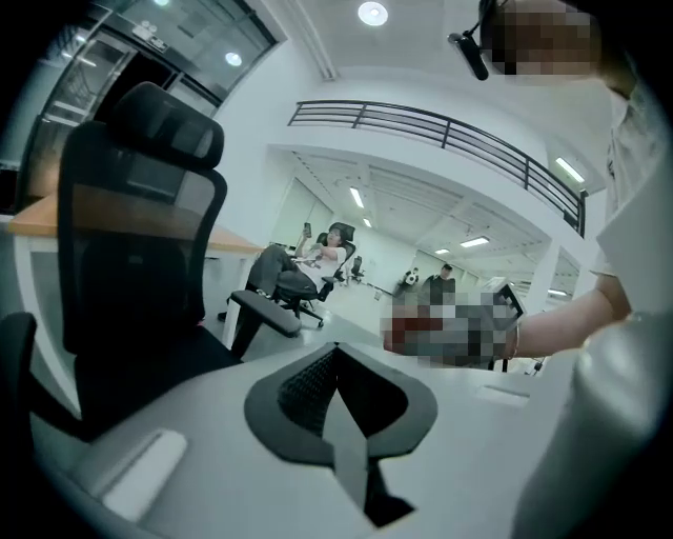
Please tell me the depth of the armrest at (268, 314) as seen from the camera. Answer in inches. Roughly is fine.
16
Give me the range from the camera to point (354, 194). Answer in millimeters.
3506
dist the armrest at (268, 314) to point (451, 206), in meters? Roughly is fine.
3.44
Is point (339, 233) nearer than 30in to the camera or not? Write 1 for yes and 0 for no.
0
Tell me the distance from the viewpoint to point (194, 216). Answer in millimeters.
377
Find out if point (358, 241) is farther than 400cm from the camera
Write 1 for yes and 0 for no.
1
